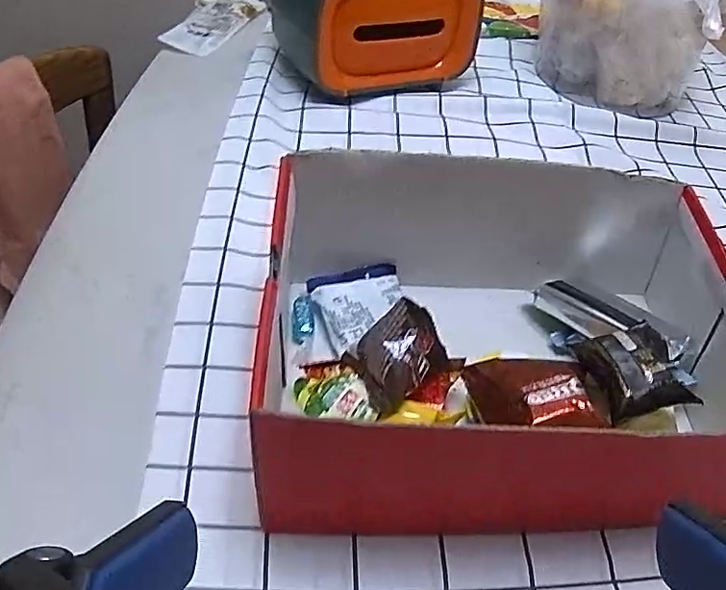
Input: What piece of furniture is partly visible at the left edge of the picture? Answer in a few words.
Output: A wooden chair
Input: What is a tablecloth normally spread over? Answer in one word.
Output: Table
Input: Range to the spot at pixel 289,182? Use meters.
Output: 0.447
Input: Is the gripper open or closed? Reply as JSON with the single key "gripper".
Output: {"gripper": "open"}
Input: What's the as-the-crow-flies distance from the spot at pixel 400,81 to the red box located at 513,478? Use meters.
Output: 0.511
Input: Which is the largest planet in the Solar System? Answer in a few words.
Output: Jupiter
Input: Find the depth of the spot at pixel 147,389. Use meters.
Output: 0.447
